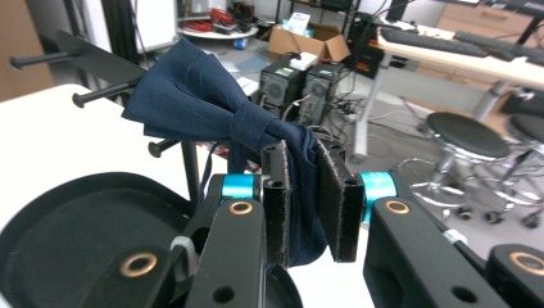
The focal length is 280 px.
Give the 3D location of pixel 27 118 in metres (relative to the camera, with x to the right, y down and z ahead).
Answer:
(-0.379, -0.054, 0.430)

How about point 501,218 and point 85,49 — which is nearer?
point 85,49

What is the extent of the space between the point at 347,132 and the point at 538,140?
34.97 inches

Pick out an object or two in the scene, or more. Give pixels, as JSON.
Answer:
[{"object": "navy blue cloth", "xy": [193, 96]}]

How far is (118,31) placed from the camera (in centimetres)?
108.1

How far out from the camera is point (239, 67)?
2.401 m

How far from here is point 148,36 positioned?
2157 mm

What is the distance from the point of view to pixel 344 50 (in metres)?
2.578

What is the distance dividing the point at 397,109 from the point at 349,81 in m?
0.542

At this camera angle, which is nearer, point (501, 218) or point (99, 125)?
point (99, 125)

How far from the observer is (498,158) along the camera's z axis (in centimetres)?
98.5

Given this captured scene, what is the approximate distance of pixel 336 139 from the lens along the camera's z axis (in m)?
1.689

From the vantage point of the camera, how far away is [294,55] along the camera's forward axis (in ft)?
5.246

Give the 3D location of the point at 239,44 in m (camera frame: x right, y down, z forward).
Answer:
(-0.322, -1.086, 2.767)

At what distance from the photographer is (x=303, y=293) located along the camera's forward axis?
10.87 inches

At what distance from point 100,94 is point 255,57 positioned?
2.633 metres

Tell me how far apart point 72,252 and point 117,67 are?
0.201 meters

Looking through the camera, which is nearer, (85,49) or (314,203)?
(314,203)
